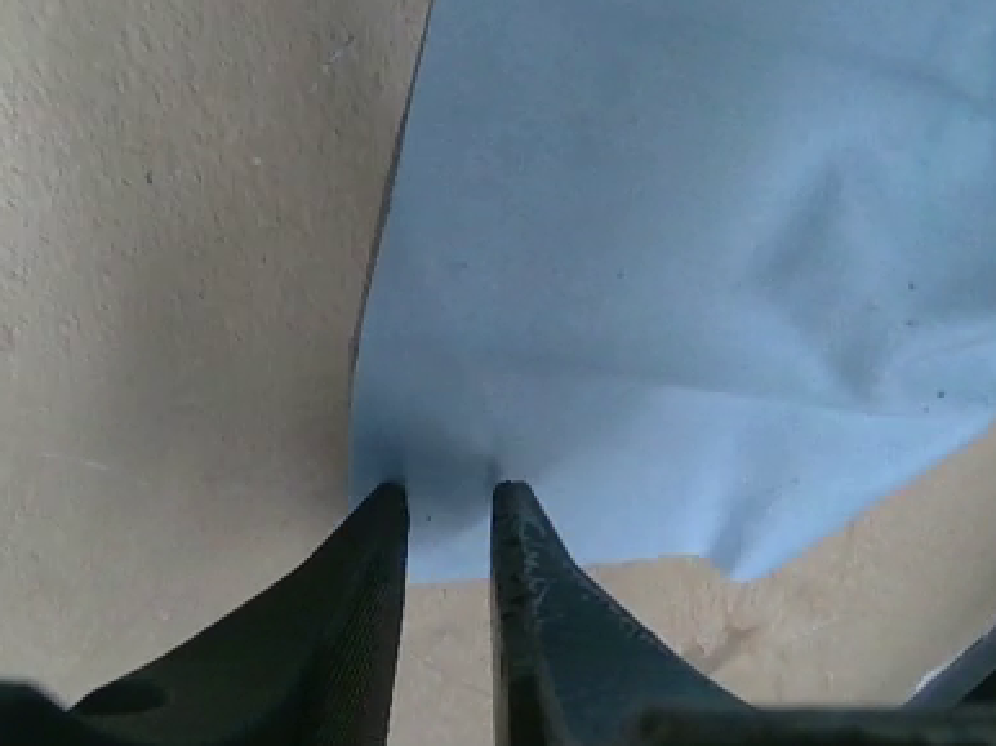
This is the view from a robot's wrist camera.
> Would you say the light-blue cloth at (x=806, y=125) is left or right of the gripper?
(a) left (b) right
b
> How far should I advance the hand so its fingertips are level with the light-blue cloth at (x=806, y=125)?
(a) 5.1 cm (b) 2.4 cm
b
